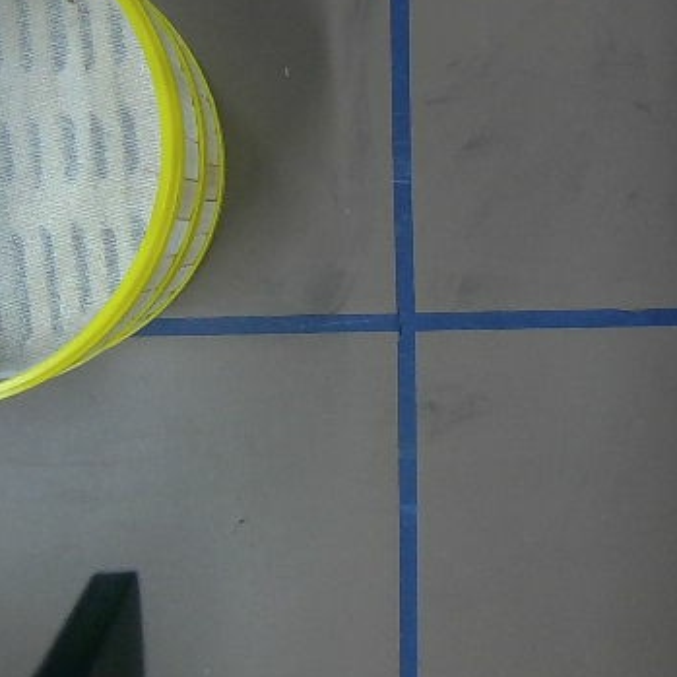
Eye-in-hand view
From the look of it, the steamer at x=175, y=80 is 37.0cm from the camera.
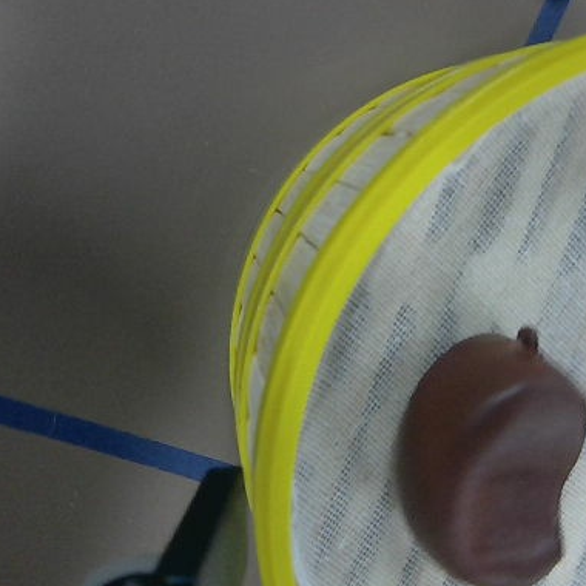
From the look of it, the brown bun at x=492, y=474 is 16.7cm from the camera.
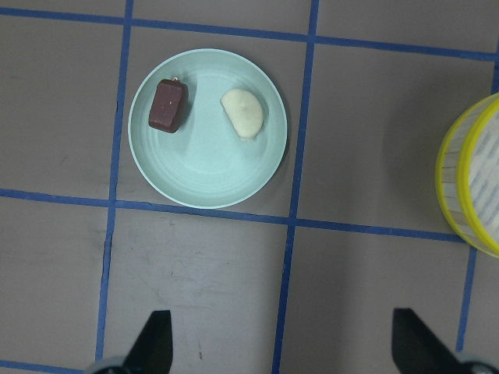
From the look of it, the cream bun at x=244, y=114 is 43.5cm from the camera.
